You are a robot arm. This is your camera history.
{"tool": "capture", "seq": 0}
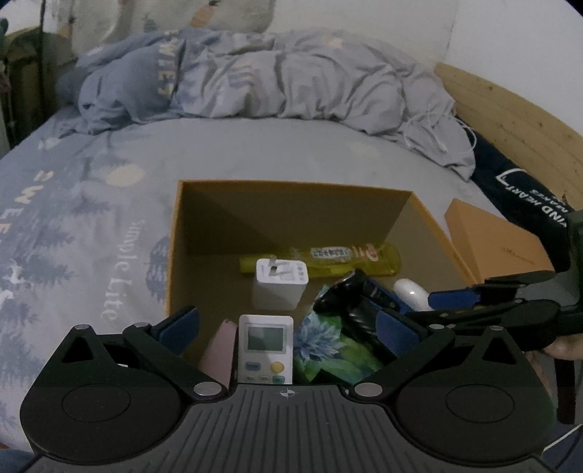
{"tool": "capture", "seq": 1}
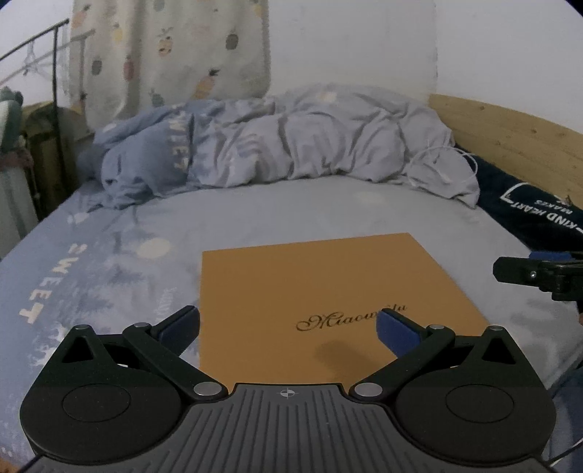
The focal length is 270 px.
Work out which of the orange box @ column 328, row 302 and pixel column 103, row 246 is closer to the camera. orange box @ column 328, row 302
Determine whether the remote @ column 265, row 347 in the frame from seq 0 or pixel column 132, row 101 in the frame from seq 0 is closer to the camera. remote @ column 265, row 347 in the frame from seq 0
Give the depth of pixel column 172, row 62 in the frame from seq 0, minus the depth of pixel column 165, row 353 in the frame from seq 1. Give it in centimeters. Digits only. 61.5
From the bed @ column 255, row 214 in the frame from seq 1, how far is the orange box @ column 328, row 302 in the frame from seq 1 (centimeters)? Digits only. 46.9
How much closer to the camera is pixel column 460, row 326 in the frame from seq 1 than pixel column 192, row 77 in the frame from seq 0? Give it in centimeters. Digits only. 48.8
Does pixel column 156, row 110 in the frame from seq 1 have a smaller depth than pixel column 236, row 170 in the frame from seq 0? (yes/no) No
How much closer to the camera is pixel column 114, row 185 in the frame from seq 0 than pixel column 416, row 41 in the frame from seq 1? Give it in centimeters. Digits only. 76.0
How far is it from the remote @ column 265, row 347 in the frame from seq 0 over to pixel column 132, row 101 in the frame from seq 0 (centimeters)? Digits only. 77.1
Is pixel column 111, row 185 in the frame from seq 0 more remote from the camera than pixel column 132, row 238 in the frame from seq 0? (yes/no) Yes
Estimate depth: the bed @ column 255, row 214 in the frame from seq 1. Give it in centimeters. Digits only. 69.9
